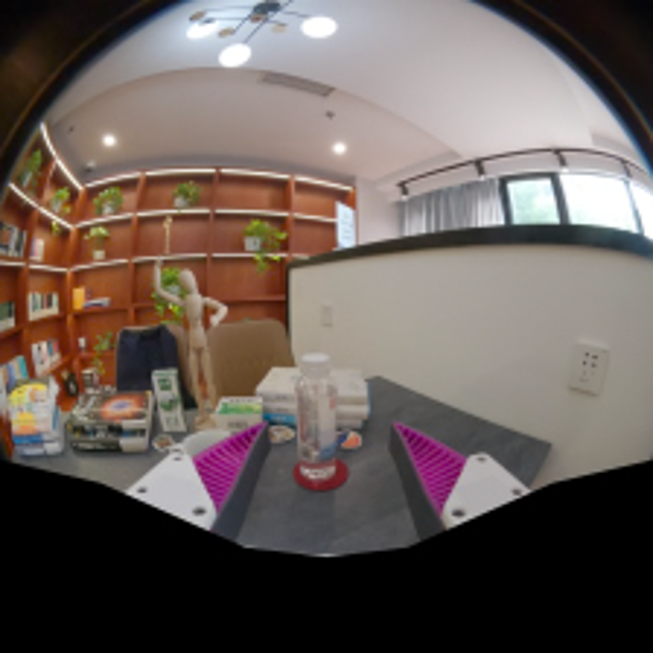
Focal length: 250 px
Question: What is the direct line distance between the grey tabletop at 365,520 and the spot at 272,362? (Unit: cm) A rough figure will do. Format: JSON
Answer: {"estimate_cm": 92}

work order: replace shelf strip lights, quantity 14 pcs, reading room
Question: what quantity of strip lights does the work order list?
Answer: 14 pcs

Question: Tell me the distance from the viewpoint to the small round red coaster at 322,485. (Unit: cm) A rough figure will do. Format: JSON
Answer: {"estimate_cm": 32}

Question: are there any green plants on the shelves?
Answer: yes, there are

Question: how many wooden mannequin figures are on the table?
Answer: just one

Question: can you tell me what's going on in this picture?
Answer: a gripper with purple ribbed fingers is facing a clear bottle on a grey table, with boxes, books and a wooden mannequin nearby and a wooden bookcase with plants behind.

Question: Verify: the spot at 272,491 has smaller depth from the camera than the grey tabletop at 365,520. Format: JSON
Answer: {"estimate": false}

